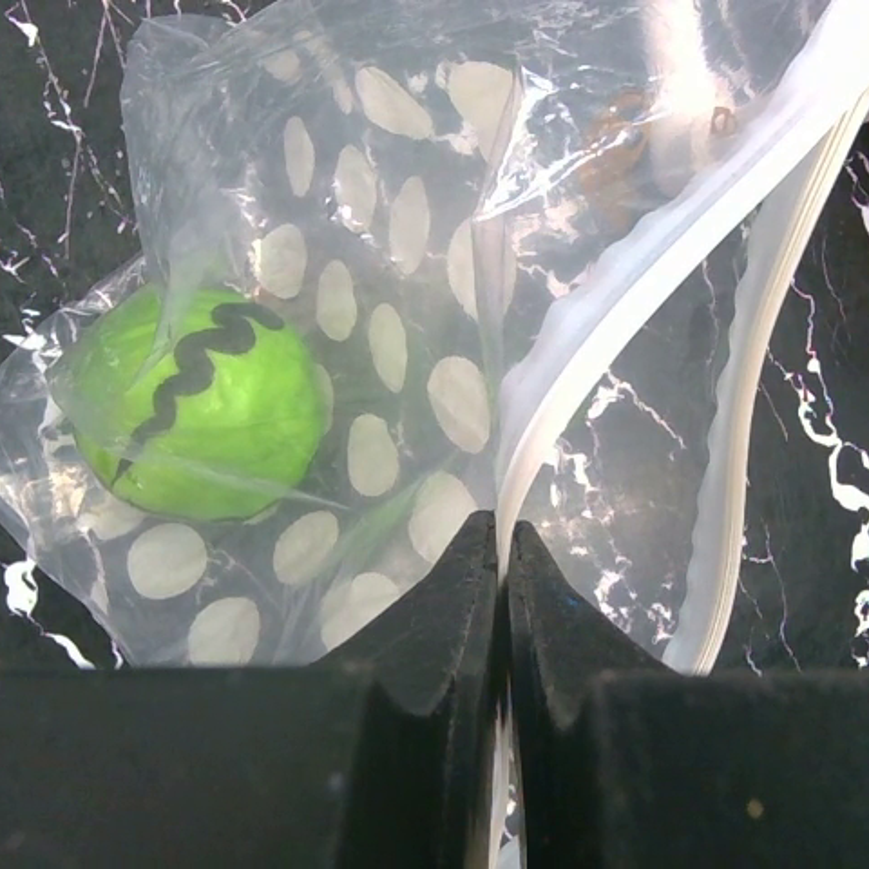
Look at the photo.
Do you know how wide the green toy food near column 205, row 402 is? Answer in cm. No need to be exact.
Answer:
The width across the green toy food near column 205, row 402 works out to 9 centimeters.
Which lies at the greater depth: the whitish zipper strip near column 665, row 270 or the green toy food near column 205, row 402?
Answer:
Of the pair the whitish zipper strip near column 665, row 270 and the green toy food near column 205, row 402, the one farther out is the green toy food.
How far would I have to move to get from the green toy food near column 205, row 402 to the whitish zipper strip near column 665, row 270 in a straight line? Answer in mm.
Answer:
From the green toy food near column 205, row 402 to the whitish zipper strip near column 665, row 270 it is 188 millimeters.
